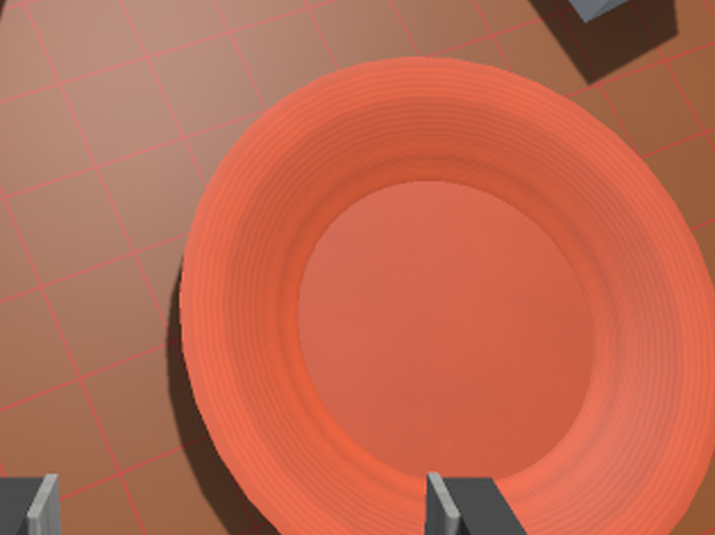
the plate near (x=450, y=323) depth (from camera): 11.1 in
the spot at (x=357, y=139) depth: 11.1 in
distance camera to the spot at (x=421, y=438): 10.5 in
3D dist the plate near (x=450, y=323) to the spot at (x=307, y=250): 1.8 in
